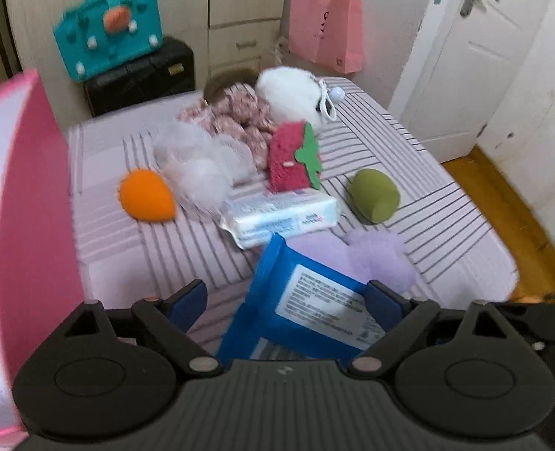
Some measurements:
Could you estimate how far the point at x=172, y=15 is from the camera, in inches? ~28.2 in
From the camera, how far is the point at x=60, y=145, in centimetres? ~21.1 cm
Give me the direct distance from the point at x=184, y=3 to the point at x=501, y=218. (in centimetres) ~179.2 cm
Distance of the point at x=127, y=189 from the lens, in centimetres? ~19.0 cm
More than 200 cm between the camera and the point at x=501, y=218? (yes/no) No
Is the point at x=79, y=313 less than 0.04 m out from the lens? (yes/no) No
